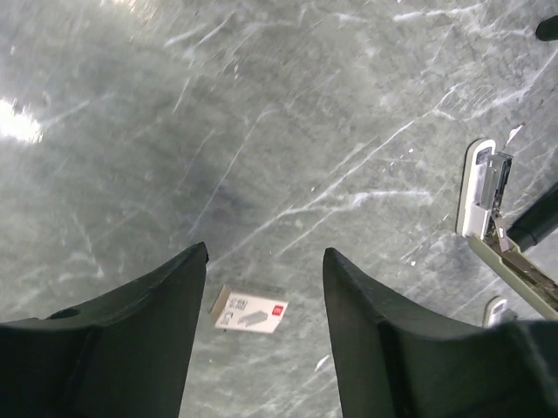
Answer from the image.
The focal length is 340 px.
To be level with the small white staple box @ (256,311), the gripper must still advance 2.5 cm.
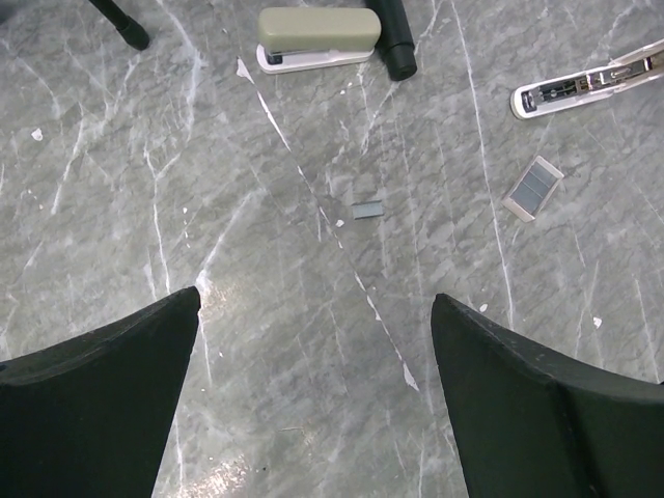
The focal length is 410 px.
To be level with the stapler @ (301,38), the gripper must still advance 25.7 cm.
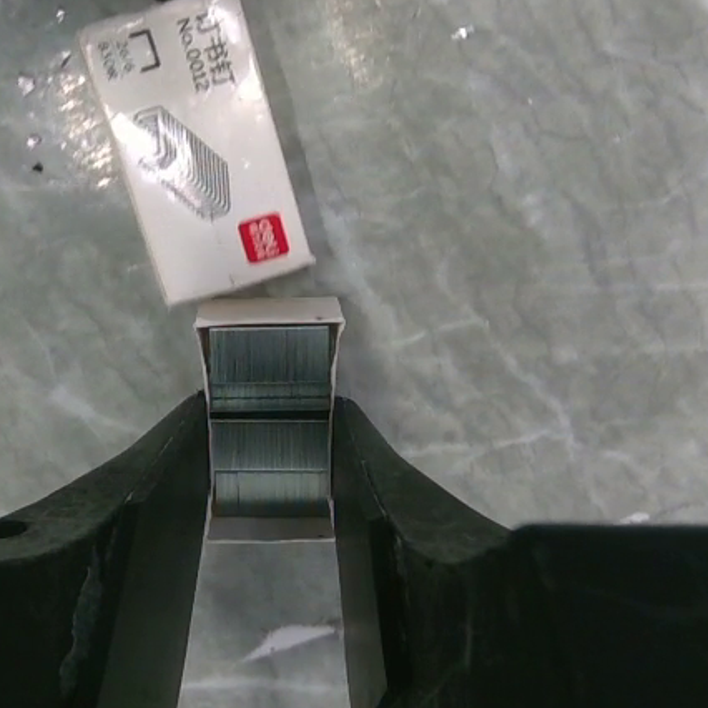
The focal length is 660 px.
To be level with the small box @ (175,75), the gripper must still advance 3.5 cm.
